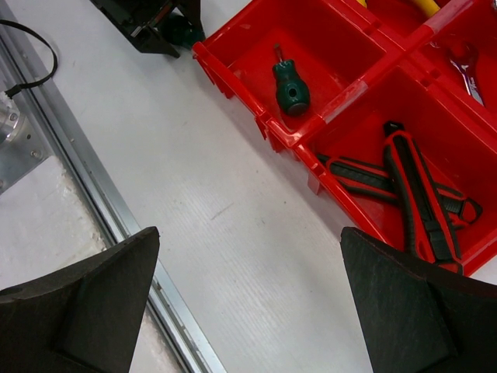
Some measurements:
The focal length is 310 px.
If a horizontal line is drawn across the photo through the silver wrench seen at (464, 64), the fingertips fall below it.
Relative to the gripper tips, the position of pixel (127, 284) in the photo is lower.
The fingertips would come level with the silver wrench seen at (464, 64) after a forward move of 8.6 inches.
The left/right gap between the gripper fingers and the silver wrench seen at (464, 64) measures 8.7 inches right.
